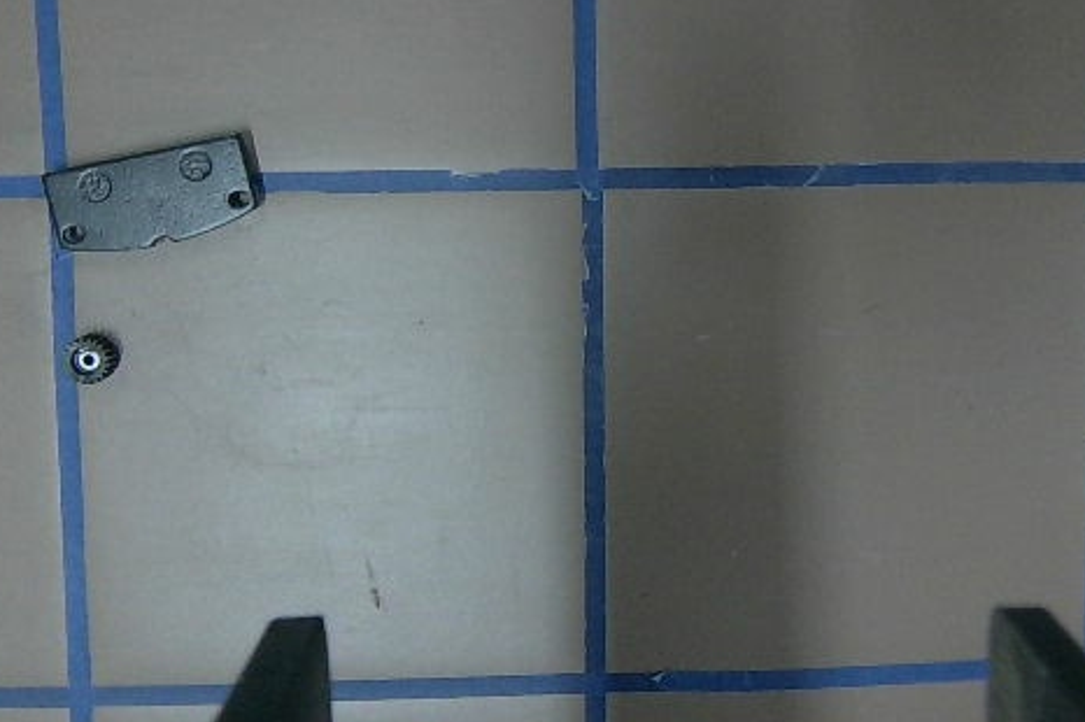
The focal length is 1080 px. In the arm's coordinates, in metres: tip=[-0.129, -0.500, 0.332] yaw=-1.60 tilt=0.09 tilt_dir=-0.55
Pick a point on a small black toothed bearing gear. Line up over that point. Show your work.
Small black toothed bearing gear: at (91, 357)
Where the gripper would land: (568, 344)
Gap right in the picture ≈ -0.216 m
Gap up in the picture ≈ 0.001 m
Picture right, in the arm's axes = (cos(yaw), sin(yaw)) = (cos(-1.60), sin(-1.60)) = (-0.029, -1.000)
Picture up, in the arm's axes = (-sin(yaw), cos(yaw)) = (1.000, -0.029)
Move = gap right × picture right + gap up × picture up = -0.216 × (-0.029, -1.000) + 0.001 × (1.000, -0.029) = (0.007, 0.216) m
New position = tip + move = (-0.129, -0.500) + (0.007, 0.216) = (-0.122, -0.284) m
Distance to move = √(0.007² + 0.216²) = 0.216 m
Lined up to begin with (within 0.02 m)? 0.216 ≥ 0.02, so no
